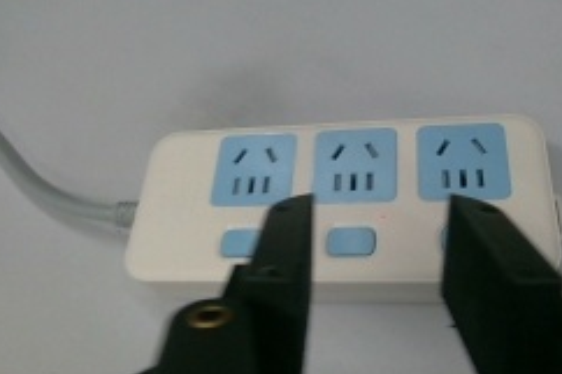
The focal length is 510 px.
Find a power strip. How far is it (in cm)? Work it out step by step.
Pixel: (382, 170)
Opposite edges: (339, 123), (347, 299)
Apparent size = √((347 − 339)² + (299 − 123)²) = 176 px
True size ≈ 7.2 cm
Distance from the camera = focal length × true size ÷ apparent size = 510 × 7.2 ÷ 176 = 20.9 cm
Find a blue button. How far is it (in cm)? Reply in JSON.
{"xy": [351, 240], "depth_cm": 18.7}
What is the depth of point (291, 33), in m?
0.281
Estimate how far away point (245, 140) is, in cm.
21.6
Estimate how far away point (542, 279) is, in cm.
7.1
